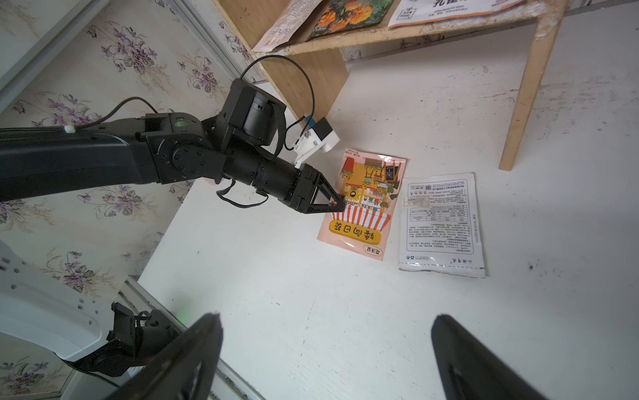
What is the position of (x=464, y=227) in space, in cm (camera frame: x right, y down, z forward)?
(20.1, 3.8, 31.5)

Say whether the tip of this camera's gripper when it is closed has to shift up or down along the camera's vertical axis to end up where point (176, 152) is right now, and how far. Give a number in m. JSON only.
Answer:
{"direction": "up", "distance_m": 0.099}

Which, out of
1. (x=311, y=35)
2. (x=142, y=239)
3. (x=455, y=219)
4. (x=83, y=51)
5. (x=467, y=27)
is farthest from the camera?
(x=142, y=239)

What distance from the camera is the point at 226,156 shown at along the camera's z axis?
0.946 ft

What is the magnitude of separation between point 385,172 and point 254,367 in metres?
0.382

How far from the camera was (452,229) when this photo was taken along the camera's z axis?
0.320 meters

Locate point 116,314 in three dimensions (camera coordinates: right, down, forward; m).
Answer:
(-0.357, 0.187, 0.389)

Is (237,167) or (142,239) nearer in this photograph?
(237,167)

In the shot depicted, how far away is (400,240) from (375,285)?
0.246 ft

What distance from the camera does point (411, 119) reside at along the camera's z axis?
0.439 metres

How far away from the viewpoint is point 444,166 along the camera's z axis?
36.7 cm

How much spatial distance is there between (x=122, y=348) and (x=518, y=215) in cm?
64.1

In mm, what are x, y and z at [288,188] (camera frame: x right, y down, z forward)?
(-50, -14, 342)

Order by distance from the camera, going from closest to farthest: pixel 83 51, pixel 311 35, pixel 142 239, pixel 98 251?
pixel 311 35 → pixel 83 51 → pixel 98 251 → pixel 142 239

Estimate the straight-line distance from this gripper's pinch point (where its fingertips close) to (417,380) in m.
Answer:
0.258

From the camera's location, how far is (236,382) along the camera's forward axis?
1.216ft

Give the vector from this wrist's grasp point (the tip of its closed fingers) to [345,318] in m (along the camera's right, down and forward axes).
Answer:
(0.035, 0.117, 0.241)

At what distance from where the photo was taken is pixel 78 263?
576mm

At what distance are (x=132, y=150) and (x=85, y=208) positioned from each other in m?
0.540

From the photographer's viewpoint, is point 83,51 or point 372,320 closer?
point 372,320

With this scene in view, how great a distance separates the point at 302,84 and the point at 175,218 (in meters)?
0.532

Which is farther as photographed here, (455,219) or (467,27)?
(455,219)

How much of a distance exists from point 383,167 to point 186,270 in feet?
1.699

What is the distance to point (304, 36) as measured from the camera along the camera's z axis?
12.34 inches

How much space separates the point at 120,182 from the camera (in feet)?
0.809

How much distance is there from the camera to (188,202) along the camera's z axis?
0.683 m

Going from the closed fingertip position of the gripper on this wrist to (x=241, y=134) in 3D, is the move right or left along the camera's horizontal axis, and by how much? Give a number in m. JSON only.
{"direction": "left", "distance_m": 0.105}
